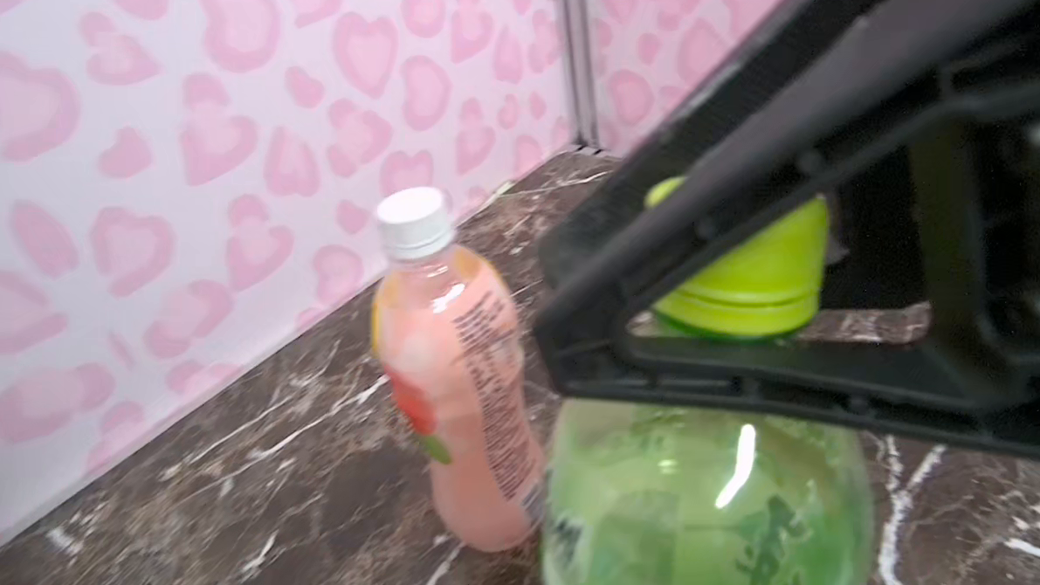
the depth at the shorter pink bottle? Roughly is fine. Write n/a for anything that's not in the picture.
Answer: Somewhere near 11 inches.
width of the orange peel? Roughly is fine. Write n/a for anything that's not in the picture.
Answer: n/a
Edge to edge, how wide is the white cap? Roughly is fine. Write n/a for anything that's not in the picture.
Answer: About 1 inch, judging by the image.
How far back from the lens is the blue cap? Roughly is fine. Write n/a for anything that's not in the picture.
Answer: n/a
